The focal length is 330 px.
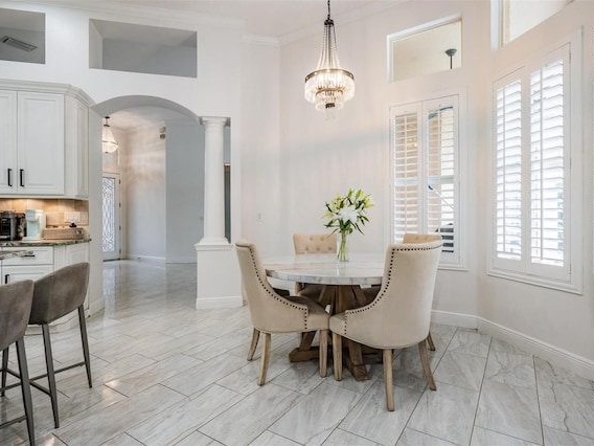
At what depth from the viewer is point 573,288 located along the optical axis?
2.43m

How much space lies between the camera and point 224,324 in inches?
145

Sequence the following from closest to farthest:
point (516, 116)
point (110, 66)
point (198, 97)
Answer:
point (516, 116) < point (198, 97) < point (110, 66)

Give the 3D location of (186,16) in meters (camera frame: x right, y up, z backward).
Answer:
(-1.38, 2.60, -4.25)

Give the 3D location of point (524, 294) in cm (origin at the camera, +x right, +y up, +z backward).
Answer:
(197, -62, -283)

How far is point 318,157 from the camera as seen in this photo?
14.9ft

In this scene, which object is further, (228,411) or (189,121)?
(189,121)

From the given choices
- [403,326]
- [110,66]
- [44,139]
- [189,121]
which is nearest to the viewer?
[403,326]

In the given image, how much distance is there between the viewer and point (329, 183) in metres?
4.46

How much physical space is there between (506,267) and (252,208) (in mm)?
3181

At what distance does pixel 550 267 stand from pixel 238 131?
3.68 metres

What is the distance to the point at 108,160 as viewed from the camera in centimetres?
921

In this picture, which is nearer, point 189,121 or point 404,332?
point 404,332

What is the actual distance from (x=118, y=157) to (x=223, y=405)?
9.19 metres

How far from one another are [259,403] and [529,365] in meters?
2.08

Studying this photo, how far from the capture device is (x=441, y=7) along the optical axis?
11.7ft

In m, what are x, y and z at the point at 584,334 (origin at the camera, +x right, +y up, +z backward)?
(2.10, -0.81, -2.39)

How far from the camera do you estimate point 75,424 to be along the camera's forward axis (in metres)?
1.91

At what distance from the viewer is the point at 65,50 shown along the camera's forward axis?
391 centimetres

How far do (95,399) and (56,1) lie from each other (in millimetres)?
4296

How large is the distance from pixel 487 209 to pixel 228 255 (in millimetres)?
3032

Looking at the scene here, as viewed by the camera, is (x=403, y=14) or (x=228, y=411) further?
(x=403, y=14)

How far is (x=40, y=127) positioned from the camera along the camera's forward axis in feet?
11.9
